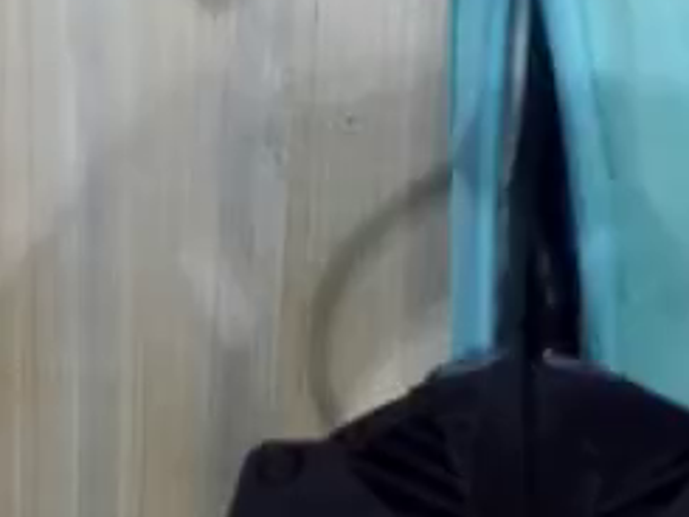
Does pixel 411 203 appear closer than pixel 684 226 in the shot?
No

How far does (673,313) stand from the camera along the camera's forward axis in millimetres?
218

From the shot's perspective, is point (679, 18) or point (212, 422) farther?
point (212, 422)

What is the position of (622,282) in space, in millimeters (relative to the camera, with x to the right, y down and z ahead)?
(59, 5, 212)

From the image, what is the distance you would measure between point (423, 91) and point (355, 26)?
0.028 m

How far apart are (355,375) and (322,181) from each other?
0.062 m

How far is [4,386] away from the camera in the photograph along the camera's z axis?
0.376 m

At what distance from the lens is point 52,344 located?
0.367 metres

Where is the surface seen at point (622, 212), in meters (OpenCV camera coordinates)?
(0.059, -0.010, 0.212)

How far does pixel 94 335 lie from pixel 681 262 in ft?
0.702

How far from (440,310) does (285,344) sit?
0.174 feet

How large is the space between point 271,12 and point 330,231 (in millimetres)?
68

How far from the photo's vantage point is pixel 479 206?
214 mm

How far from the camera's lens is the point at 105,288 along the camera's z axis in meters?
0.356

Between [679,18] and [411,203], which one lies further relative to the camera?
[411,203]

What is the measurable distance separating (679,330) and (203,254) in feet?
0.562

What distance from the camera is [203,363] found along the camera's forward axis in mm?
349

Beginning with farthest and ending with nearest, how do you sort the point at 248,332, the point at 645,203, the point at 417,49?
the point at 248,332 → the point at 417,49 → the point at 645,203

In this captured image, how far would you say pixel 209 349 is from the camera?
348mm

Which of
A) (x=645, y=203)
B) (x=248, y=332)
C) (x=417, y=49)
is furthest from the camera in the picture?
(x=248, y=332)

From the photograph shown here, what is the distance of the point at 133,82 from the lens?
341 mm

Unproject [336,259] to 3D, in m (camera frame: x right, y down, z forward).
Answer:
(-0.002, 0.001, 0.328)

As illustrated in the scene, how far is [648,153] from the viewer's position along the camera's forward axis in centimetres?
21.0
